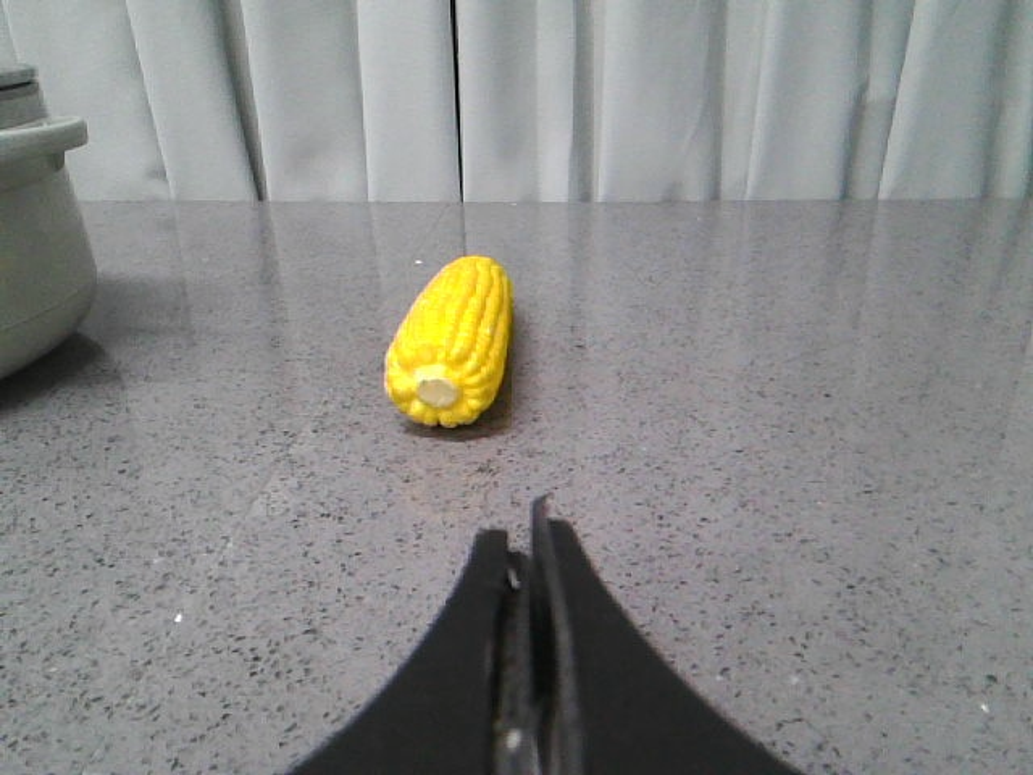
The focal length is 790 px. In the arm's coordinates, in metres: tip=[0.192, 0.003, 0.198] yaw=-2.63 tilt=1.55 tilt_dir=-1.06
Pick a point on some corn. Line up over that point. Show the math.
Corn: pixel (449, 339)
Where the gripper would land: below the image
Error right in the image ≈ -0.033 m
Error up in the image ≈ 0.213 m
Image right, in the arm's axes = (cos(yaw), sin(yaw)) = (cos(-2.63), sin(-2.63)) = (-0.872, -0.490)
Image up, in the arm's axes = (-sin(yaw), cos(yaw)) = (0.490, -0.872)
Move = error right × image right + error up × image up = -0.033 × (-0.872, -0.490) + 0.213 × (0.490, -0.872) = (0.133, -0.170) m
Target = tip + move = (0.192, 0.003) + (0.133, -0.170) = (0.325, -0.167) m
Length of the move = √(0.133² + (-0.170)²) = 0.216 m
Lined up before the move (within 0.02 m)? 0.216 ≥ 0.02, so no
